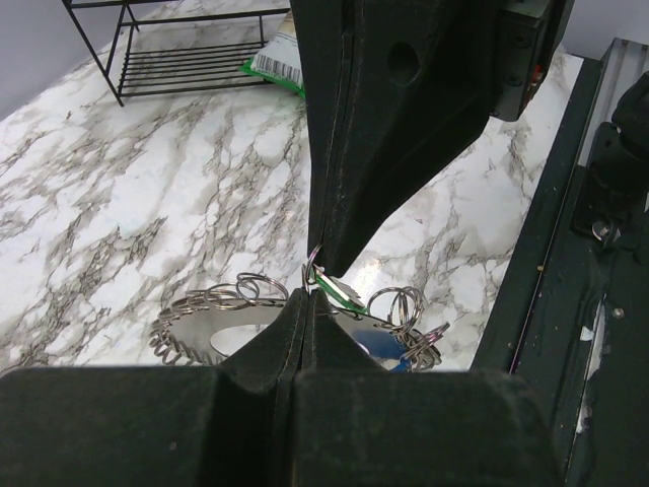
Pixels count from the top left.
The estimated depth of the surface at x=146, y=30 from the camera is 67.7 centimeters.
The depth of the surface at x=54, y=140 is 54.5 centimeters.
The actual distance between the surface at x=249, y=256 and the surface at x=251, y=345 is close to 36.1 centimeters.
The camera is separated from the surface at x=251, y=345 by 9.2 centimeters.
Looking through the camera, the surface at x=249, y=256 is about 44.6 centimeters away.
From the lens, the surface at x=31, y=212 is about 48.2 centimeters away.
